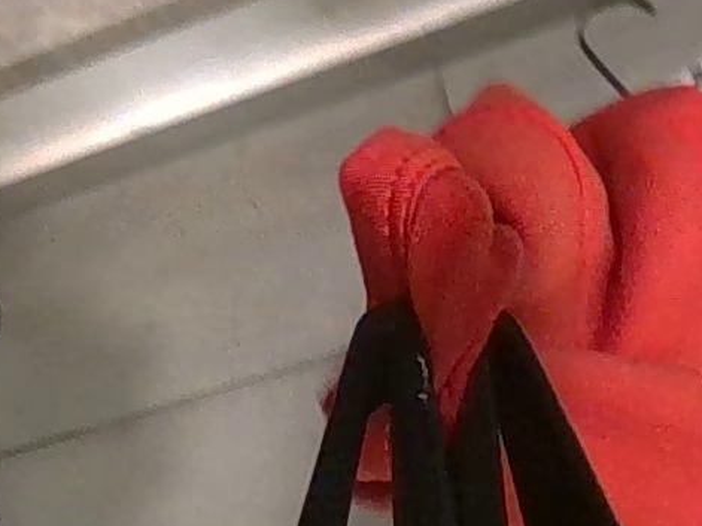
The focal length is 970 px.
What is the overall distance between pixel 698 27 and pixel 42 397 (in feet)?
2.50

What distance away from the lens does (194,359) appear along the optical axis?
98.3cm

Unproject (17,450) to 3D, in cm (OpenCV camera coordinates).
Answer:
(-35.9, 20.1, 102.0)

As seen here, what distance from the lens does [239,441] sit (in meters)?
0.95

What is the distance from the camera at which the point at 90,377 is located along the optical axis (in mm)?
1013

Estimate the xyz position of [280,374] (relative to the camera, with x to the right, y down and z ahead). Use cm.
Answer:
(-7.1, 11.0, 94.8)

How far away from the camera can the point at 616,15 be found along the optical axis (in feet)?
3.18

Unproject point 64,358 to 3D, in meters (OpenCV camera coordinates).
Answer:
(-0.308, 0.102, 1.028)

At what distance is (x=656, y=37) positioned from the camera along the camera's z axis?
976mm

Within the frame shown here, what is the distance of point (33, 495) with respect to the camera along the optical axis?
3.287 feet

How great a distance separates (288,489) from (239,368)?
13.3 cm

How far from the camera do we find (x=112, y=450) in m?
0.99

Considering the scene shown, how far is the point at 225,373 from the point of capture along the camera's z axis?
96.9 cm

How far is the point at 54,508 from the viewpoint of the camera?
3.254ft
